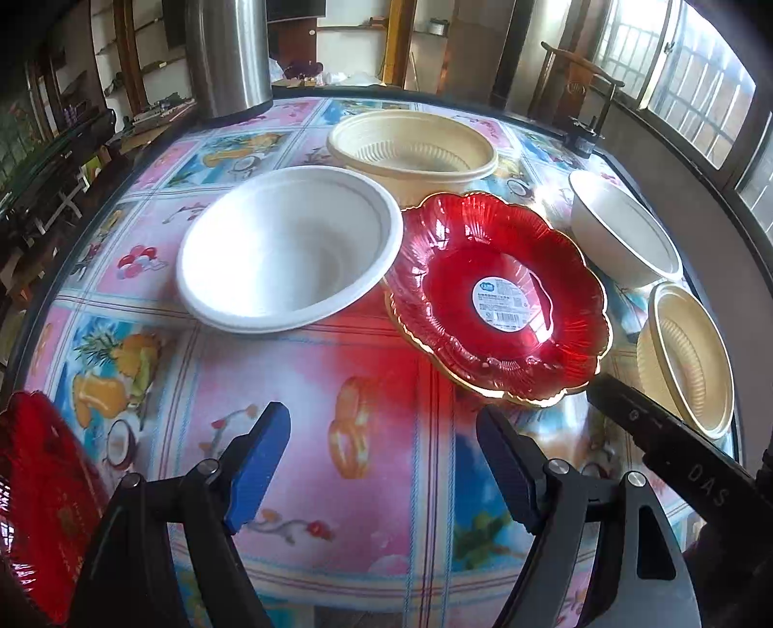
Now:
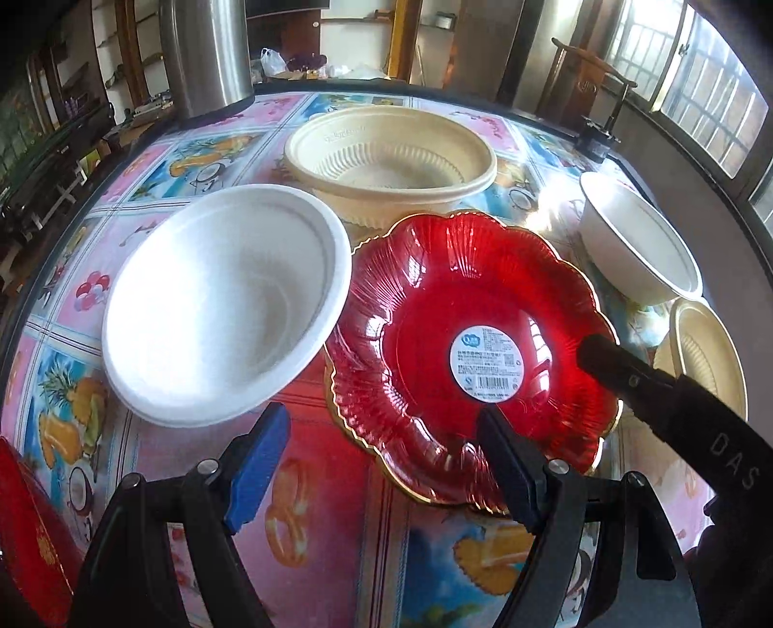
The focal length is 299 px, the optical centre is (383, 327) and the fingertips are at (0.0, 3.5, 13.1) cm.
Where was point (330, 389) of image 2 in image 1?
[390, 306]
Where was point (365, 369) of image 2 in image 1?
[414, 297]
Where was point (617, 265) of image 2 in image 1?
[603, 251]
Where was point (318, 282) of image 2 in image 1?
[373, 236]
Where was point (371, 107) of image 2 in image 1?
[384, 111]
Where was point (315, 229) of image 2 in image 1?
[366, 198]
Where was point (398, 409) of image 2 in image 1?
[439, 329]
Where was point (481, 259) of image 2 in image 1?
[491, 228]
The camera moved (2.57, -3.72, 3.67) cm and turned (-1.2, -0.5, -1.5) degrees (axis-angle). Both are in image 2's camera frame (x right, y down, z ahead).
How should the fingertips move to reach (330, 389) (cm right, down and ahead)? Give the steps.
In image 1: (390, 306)
Lens distortion: small
Corrected for the turn = (390, 306) rotated by (1.2, 0.5, 1.5) degrees = (393, 300)
Disparity in y = 300 - 389 = -89 px
Pixels from centre = 300 - 327 = -27 px
Depth = (focal length * move down - pixels from centre * move ahead) / disparity = (299 * (-3.72) - (-27) * 3.67) / (-89) = (-1112.28 - (-99.09)) / (-89) = -1013.19 / (-89) = 11.4 cm
Right of the camera = (x - centre x) * depth / focal length = (330 - 383) * 11.4 / 299 = -2.0 cm
Down from the camera = (y - centre y) * depth / focal length = (389 - 327) * 11.4 / 299 = 2.4 cm
From the fingertips = (right, down, depth) - fingertips = (-2.0, 2.4, 11.4) - (0.0, 3.5, 13.1) = (-2.0, -1.1, -1.7) cm
Between the fingers? maybe
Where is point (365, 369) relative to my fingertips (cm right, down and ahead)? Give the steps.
In image 1: (414, 297)
Lens distortion: small
Corrected for the turn = (414, 297) rotated by (1.2, 0.5, 1.5) degrees = (418, 291)
Disparity in y = 291 - 369 = -78 px
Pixels from centre = 291 - 327 = -36 px
Depth = (focal length * move down - pixels from centre * move ahead) / disparity = (299 * (-3.72) - (-36) * 3.67) / (-78) = (-1112.28 - (-132.12)) / (-78) = -980.16 / (-78) = 12.6 cm
Right of the camera = (x - centre x) * depth / focal length = (365 - 383) * 12.6 / 299 = -0.8 cm
Down from the camera = (y - centre y) * depth / focal length = (369 - 327) * 12.6 / 299 = 1.8 cm
From the fingertips = (right, down, depth) - fingertips = (-0.8, 1.8, 12.6) - (0.0, 3.5, 13.1) = (-0.8, -1.7, -0.5) cm
Between the fingers? maybe
